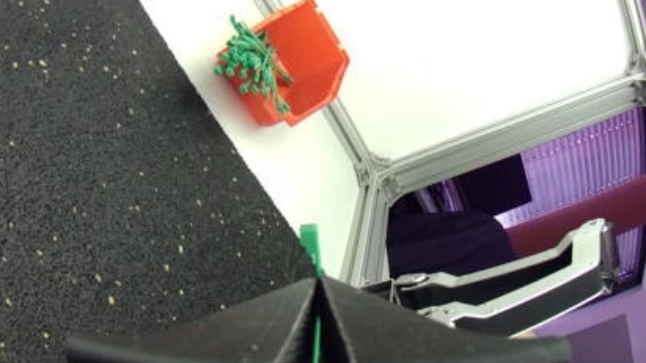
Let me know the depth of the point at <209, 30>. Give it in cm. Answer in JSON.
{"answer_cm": 49}
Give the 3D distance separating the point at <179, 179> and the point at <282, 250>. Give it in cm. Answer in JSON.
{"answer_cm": 17}
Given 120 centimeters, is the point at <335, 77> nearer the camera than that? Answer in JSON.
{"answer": true}
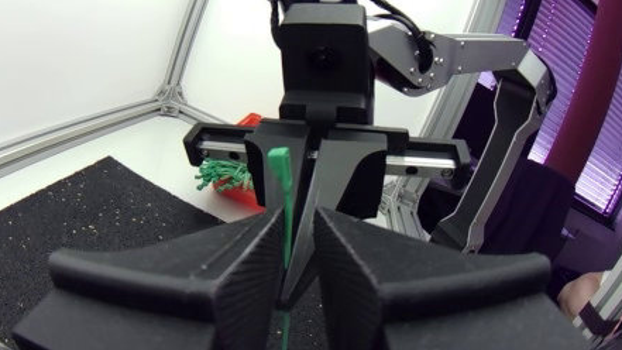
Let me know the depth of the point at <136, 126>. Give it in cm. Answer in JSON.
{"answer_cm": 69}
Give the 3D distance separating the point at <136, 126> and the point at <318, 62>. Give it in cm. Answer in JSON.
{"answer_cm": 69}
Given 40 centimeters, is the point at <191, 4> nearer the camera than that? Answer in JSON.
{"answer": false}
